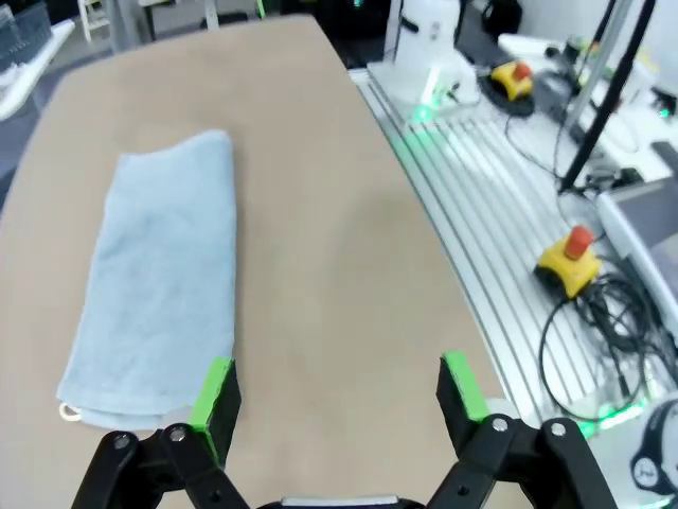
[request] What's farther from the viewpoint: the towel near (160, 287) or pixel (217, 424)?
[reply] towel near (160, 287)
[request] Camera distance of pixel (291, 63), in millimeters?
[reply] 614
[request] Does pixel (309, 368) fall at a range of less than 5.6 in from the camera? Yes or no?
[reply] No.
